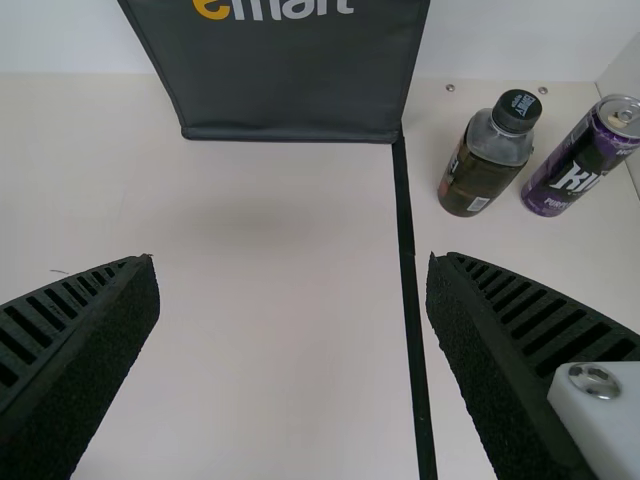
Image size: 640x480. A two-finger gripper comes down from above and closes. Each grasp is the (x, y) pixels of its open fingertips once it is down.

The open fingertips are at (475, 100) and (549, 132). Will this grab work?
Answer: Yes

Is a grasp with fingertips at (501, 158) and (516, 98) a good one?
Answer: Yes

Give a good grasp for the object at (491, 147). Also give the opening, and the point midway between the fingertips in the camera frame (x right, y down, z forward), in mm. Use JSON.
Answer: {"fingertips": [[471, 113], [543, 140]], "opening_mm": 73, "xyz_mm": [183, -111, 384]}

